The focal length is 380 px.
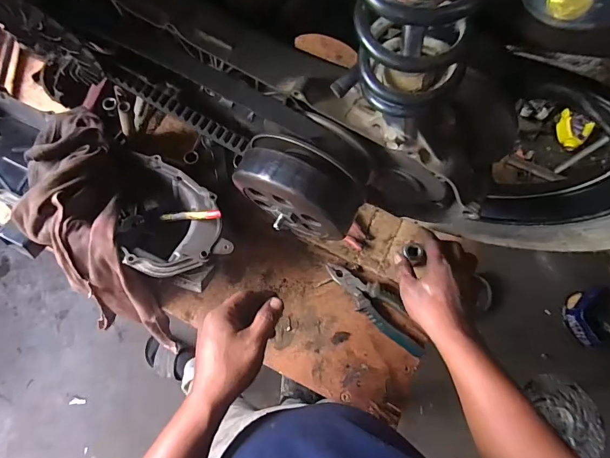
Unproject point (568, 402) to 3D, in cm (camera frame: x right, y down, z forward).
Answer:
(64.9, 42.8, 103.2)

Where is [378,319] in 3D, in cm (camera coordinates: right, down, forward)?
(10.1, 12.7, 55.7)

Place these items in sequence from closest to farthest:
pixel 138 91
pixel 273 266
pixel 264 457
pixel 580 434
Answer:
1. pixel 264 457
2. pixel 138 91
3. pixel 273 266
4. pixel 580 434

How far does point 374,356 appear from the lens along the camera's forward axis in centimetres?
56.4

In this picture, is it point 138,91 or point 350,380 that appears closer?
point 138,91

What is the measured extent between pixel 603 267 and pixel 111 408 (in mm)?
1713

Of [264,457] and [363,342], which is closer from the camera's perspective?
[264,457]

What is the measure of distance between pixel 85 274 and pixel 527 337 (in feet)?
4.473

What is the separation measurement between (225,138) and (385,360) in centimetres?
38.2

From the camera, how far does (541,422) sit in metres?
0.397

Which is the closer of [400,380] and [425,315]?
[425,315]

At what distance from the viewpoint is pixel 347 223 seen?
349mm

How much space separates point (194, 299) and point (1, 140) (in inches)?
15.53

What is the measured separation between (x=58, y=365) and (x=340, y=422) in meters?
1.140

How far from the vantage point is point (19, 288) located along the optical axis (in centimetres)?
119.9

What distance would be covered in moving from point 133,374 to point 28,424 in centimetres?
30.7

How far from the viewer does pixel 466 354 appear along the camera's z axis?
44.1 centimetres

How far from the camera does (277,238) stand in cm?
59.2

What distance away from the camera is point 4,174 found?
0.525 metres

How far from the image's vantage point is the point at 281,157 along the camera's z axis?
0.307m

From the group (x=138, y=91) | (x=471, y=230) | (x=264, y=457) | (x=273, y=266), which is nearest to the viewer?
(x=264, y=457)

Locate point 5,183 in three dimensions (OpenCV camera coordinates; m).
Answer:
(-0.440, -0.067, 0.519)

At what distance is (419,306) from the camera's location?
48.1 cm
